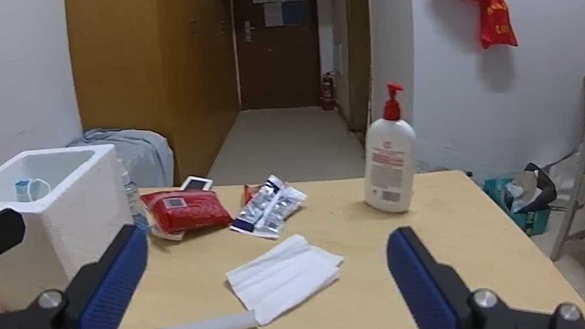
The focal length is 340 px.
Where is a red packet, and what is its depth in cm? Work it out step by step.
Pixel: (186, 210)
Edge pixels: (183, 190), (190, 232)
Span in the image = √((190 - 183)² + (232 - 190)²) = 43 px
Actual span ≈ 6.4 cm
Distance = focal length · actual span / span in the image = 340 · 6.4 / 43 = 50.6 cm
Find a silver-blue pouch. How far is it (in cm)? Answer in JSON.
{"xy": [275, 207], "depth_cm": 51.8}
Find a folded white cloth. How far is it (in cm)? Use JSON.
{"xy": [285, 275], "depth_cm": 38.3}
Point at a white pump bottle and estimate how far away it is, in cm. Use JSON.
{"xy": [390, 165], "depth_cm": 47.9}
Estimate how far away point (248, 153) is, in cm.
291.5
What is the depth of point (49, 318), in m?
0.062
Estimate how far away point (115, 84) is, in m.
1.740
